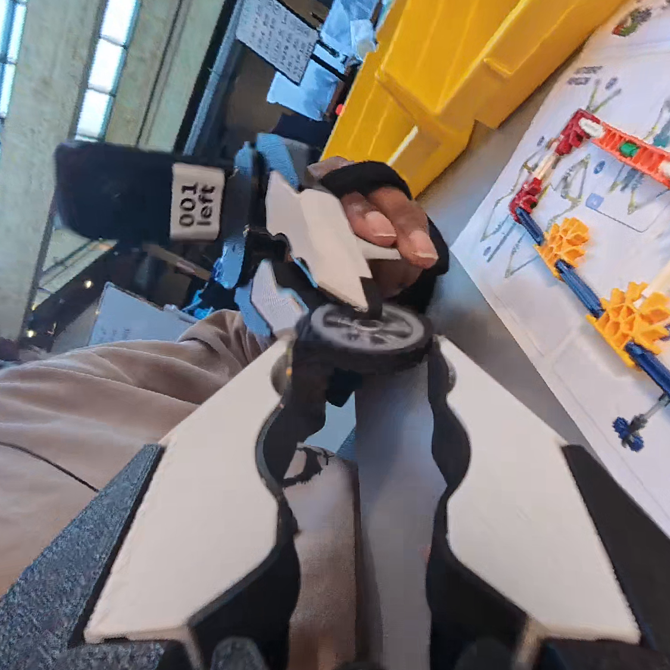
depth at the point at (485, 321): 27.7 cm
the point at (20, 393) depth: 36.3 cm
the point at (251, 218) z distance from camera: 24.8 cm
the point at (551, 121) z distance from camera: 31.4 cm
